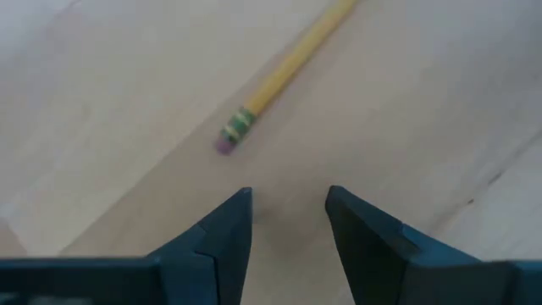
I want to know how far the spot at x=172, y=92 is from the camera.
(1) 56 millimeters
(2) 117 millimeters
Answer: 2
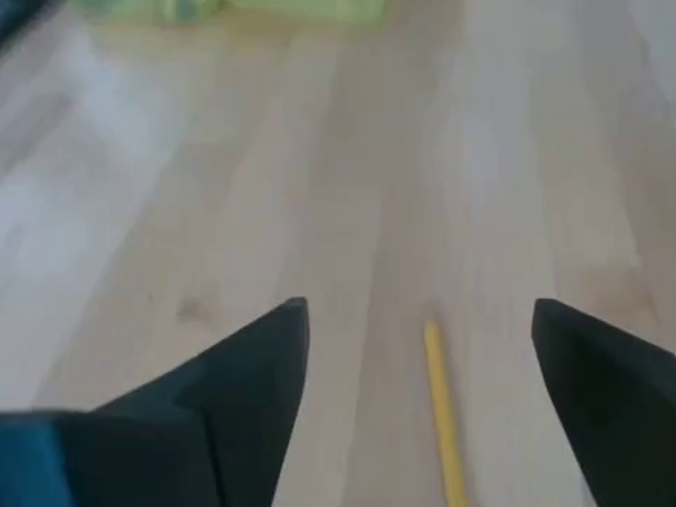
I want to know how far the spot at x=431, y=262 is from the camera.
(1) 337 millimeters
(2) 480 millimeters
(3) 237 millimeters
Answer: 3
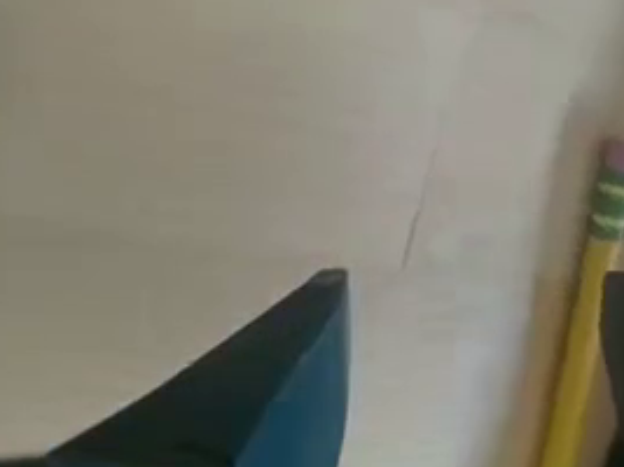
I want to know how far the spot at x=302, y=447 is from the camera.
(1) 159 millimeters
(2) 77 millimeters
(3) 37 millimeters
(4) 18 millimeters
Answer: 2
